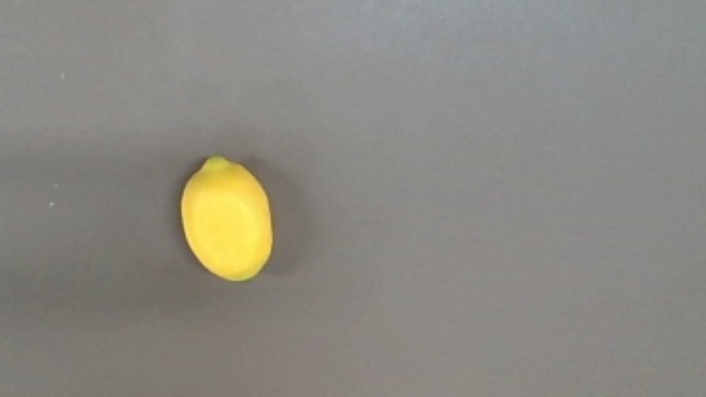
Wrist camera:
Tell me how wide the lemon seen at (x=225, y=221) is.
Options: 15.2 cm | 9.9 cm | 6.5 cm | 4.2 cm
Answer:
6.5 cm
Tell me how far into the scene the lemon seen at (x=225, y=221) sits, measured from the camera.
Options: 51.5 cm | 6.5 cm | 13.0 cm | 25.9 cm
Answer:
51.5 cm
